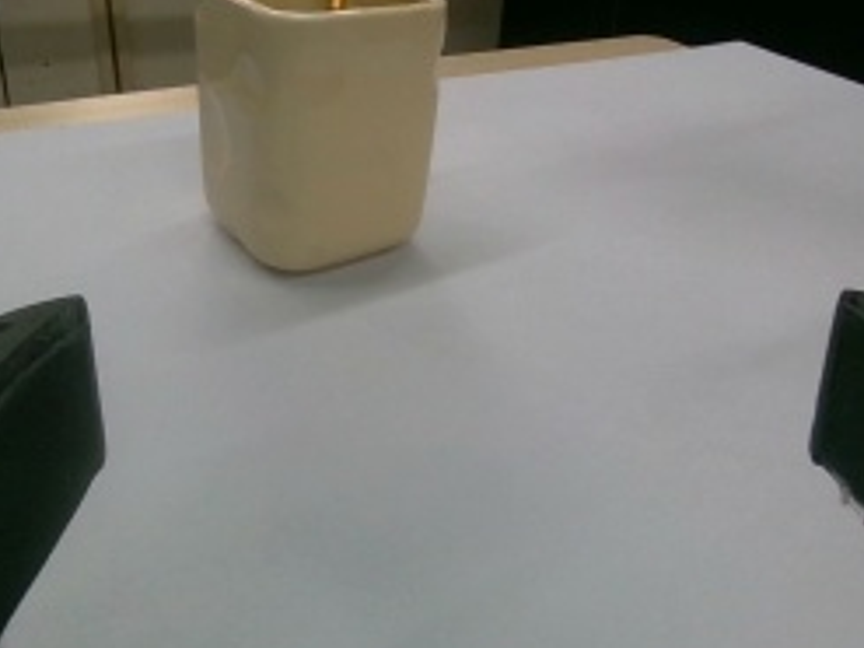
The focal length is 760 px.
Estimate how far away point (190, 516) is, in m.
0.217
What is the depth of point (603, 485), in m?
0.238
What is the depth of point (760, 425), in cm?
26.6
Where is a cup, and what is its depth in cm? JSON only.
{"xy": [316, 85], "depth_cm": 27.3}
